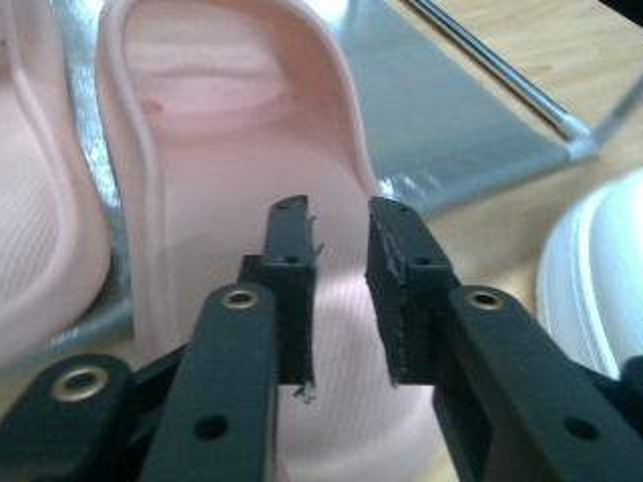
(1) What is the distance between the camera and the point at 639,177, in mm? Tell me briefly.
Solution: From the lens, the point at 639,177 is about 172 mm away.
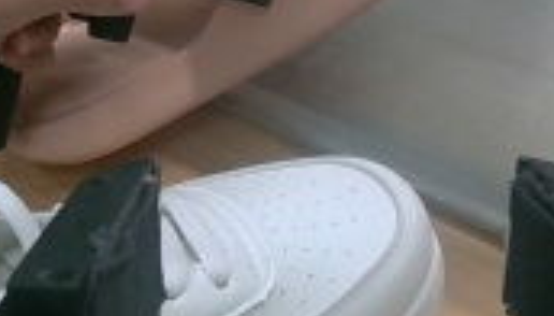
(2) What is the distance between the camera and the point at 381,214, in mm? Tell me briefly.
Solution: From the lens, the point at 381,214 is about 236 mm away.
